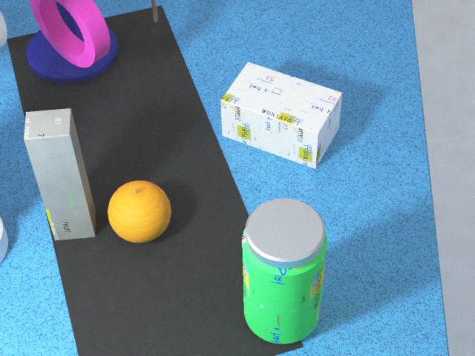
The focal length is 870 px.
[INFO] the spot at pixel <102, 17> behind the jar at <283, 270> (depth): 16.4cm
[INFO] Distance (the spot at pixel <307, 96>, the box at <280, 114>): 4.4cm
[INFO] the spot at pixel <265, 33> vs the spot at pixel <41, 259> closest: The spot at pixel <41, 259>
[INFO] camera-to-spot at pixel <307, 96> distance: 105.7cm
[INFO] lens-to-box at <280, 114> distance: 103.9cm
